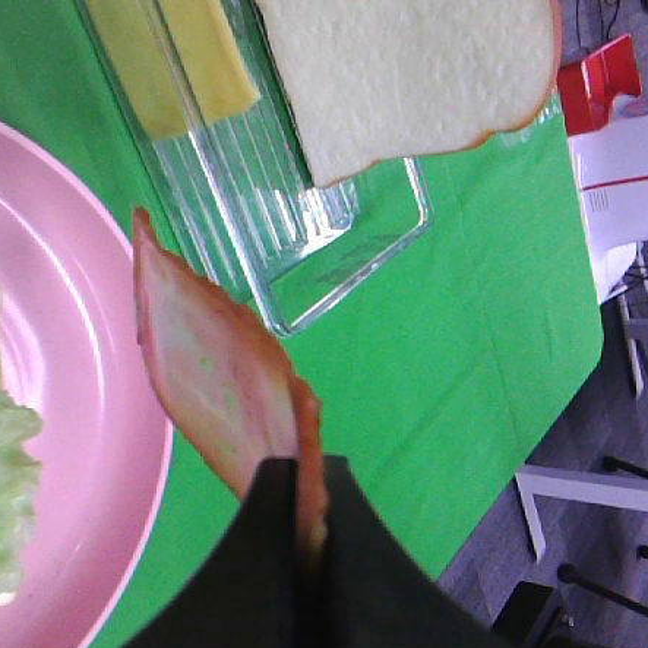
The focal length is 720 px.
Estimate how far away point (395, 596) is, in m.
0.077
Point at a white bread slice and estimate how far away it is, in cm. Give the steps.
Position in the image: (389, 79)
Opposite edges: (287, 93), (549, 93)
Apparent span = 549 − 287 = 262 px
Actual span ≈ 12.7 cm
Depth = focal length × actual span / apparent span = 720 × 12.7 / 262 = 34.9 cm
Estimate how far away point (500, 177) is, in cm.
54.8
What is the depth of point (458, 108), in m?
0.335
